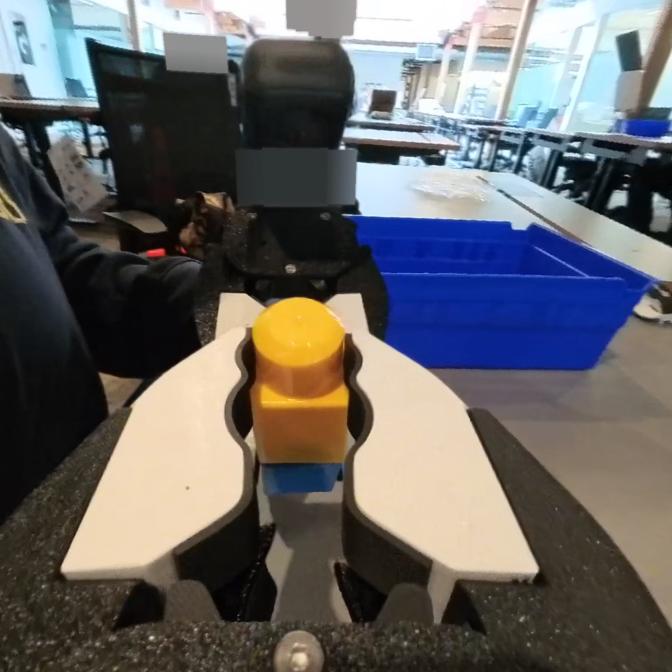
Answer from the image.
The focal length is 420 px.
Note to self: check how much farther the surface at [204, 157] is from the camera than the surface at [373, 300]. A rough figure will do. Around 1.16 metres, I think.
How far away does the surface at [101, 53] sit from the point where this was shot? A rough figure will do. Approximately 1.13 metres.
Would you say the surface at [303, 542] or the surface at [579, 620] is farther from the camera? The surface at [303, 542] is the farther one.
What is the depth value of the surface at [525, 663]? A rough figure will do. 0.05 metres from the camera.
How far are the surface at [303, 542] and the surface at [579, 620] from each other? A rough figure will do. ~0.21 metres
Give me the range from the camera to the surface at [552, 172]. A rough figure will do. I'd estimate 4.66 metres.
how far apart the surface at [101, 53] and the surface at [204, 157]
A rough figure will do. Looks like 0.36 metres.
